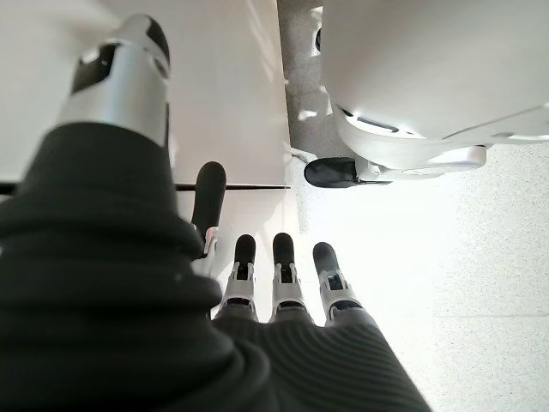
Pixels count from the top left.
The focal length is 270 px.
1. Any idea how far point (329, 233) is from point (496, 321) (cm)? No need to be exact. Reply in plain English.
roughly 34cm
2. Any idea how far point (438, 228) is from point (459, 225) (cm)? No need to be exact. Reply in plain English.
roughly 4cm
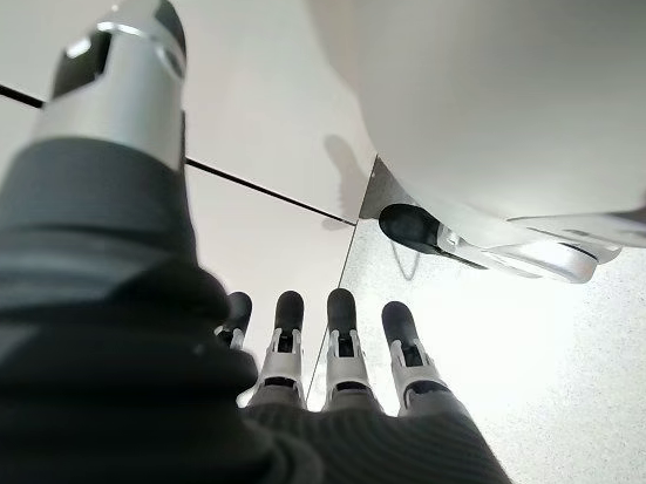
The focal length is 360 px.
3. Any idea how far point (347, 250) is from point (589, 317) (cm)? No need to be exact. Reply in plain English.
roughly 33cm
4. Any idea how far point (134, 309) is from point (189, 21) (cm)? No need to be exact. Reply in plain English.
roughly 16cm
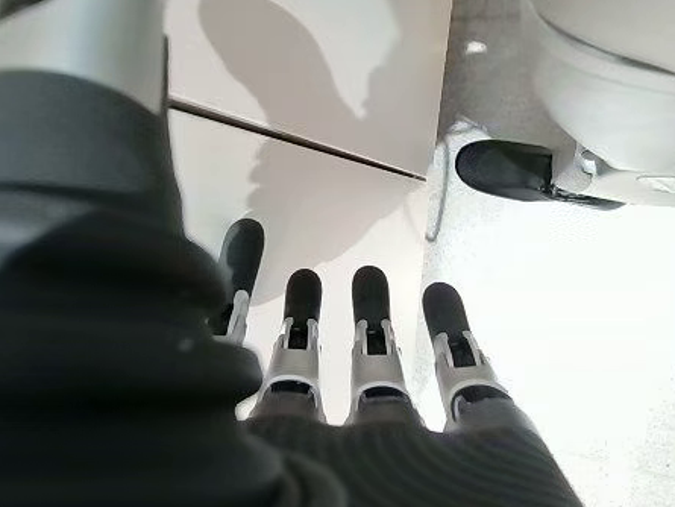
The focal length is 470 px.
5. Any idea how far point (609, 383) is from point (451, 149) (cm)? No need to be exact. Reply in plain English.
roughly 30cm
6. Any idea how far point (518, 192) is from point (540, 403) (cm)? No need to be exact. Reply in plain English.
roughly 24cm
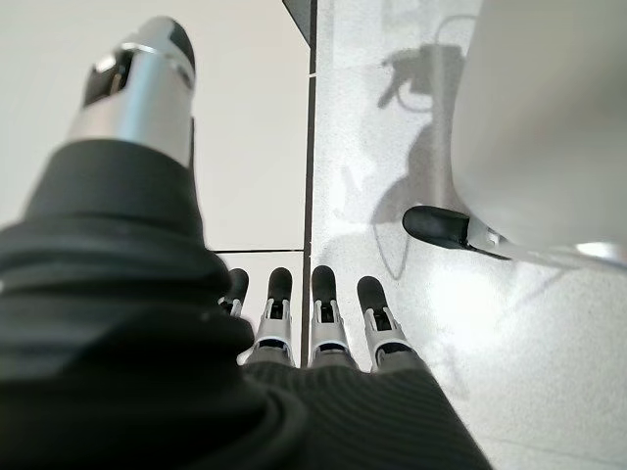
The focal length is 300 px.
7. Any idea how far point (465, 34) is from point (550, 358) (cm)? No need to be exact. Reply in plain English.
roughly 52cm
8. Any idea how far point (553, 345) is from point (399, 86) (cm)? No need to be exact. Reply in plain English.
roughly 47cm
